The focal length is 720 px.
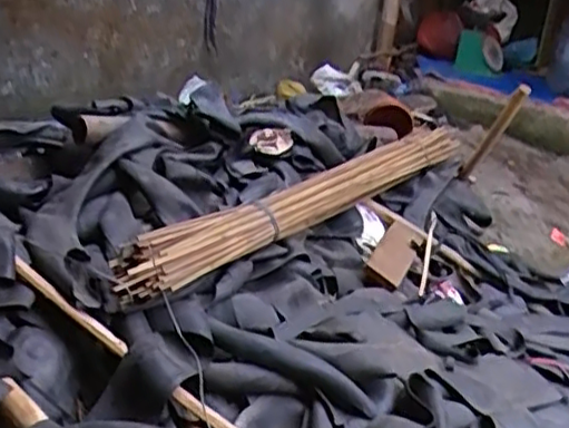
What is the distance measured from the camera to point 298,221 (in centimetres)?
155.9

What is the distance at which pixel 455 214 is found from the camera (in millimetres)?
1918

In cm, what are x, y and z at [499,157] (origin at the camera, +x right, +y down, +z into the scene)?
(81.8, -21.4, 273.4)

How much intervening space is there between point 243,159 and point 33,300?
705 mm

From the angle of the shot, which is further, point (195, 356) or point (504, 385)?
point (504, 385)

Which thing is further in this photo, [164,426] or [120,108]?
[120,108]

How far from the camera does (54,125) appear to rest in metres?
1.593

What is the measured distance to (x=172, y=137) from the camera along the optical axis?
5.543 ft

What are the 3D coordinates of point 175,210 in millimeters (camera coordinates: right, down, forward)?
(-225, -8, 1476)

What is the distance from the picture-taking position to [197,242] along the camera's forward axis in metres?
1.317

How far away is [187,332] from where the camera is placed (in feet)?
4.074

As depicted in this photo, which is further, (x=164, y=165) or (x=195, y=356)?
(x=164, y=165)

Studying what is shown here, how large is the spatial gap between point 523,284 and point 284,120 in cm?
73.2

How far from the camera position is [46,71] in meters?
1.869

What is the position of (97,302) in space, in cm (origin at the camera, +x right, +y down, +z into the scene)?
(-31.8, 15.1, 122.0)

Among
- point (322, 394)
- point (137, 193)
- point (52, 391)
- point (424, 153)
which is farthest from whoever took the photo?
point (424, 153)

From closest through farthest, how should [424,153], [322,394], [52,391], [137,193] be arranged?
[52,391] < [322,394] < [137,193] < [424,153]

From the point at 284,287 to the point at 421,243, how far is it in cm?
49.3

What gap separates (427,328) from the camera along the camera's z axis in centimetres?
151.1

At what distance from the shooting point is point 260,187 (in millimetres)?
1661

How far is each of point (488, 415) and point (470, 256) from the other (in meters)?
0.615

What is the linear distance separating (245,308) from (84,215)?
40.4 centimetres

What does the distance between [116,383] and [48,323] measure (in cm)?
19.6
